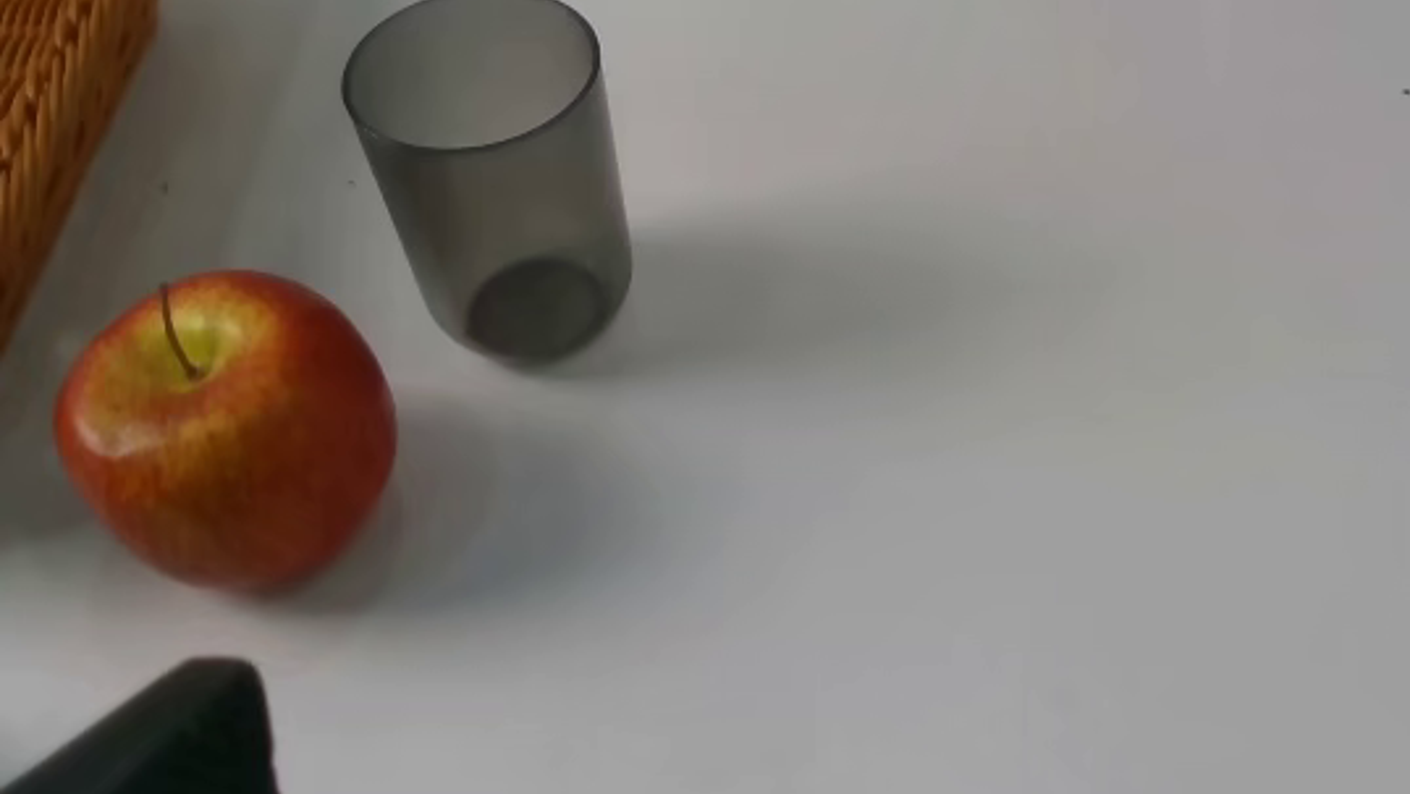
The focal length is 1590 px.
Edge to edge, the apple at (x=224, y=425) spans 3.2 in.
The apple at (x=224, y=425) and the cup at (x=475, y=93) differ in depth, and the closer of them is the apple.
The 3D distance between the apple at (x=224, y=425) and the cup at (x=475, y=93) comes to 5.3 in.
